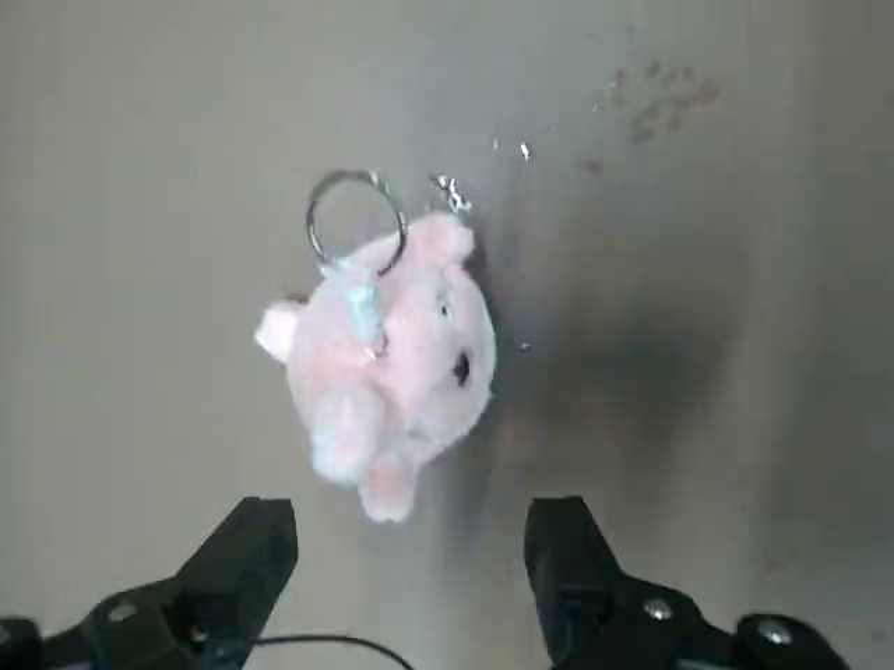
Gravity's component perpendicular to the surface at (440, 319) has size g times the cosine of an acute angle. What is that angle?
55 deg.
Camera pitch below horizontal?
78 deg.
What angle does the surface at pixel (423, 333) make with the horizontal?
32 deg.
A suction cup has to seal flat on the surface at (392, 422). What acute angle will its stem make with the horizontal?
28 deg.
